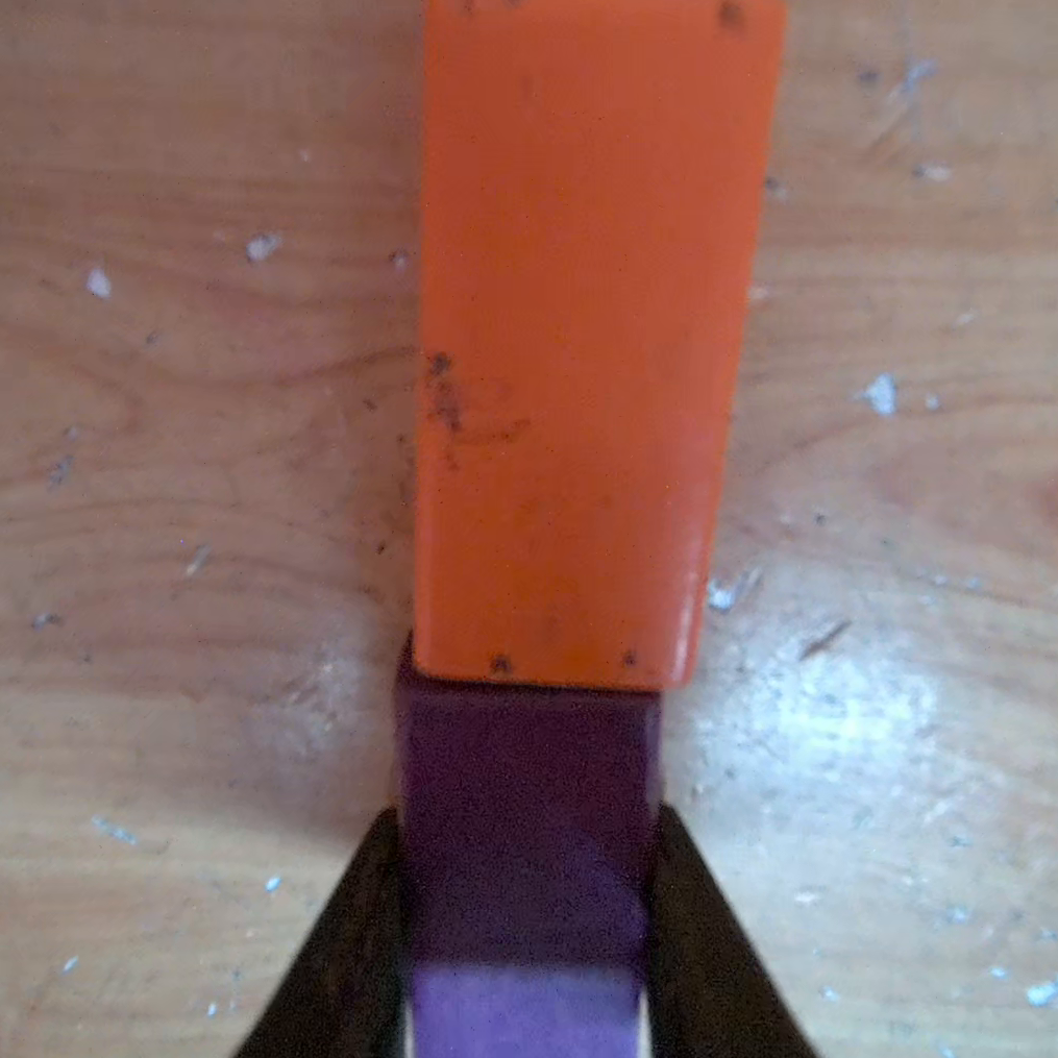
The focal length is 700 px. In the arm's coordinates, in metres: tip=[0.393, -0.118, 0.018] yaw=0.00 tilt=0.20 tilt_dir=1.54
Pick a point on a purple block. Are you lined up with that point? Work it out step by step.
Purple block: at (530, 769)
Spot straight below the gripper: (526, 842)
Gap right in the image ≈ 0.000 m
Gap up in the image ≈ 0.022 m
Image right, in the arm's axes = (cos(yaw), sin(yaw)) = (cos(0.00), sin(0.00)) = (1.000, 0.000)
Image up, in the arm's axes = (-sin(yaw), cos(yaw)) = (0.000, 1.000)
Move = gap right × image right + gap up × image up = 0.000 × (1.000, 0.000) + 0.022 × (0.000, 1.000) = (0.000, 0.022) m
Goal = tip + move = (0.393, -0.118) + (0.000, 0.022) = (0.393, -0.096) m
Distance to move = √(0.000² + 0.022²) = 0.022 m
Lined up (within 0.02 m)? 0.022 ≥ 0.02, so no
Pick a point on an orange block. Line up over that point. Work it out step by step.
Orange block: at (592, 591)
Spot straight below the gripper: (526, 842)
Gap right in the image ≈ 0.006 m
Gap up in the image ≈ 0.042 m
Image right, in the arm's axes = (cos(yaw), sin(yaw)) = (cos(0.00), sin(0.00)) = (1.000, 0.000)
Image up, in the arm's axes = (-sin(yaw), cos(yaw)) = (0.000, 1.000)
Move = gap right × image right + gap up × image up = 0.006 × (1.000, 0.000) + 0.042 × (0.000, 1.000) = (0.006, 0.042) m
Goal = tip + move = (0.393, -0.118) + (0.006, 0.042) = (0.399, -0.076) m
Distance to move = √(0.006² + 0.042²) = 0.042 m
Lined up already (within 0.02 m)? 0.042 ≥ 0.02, so no
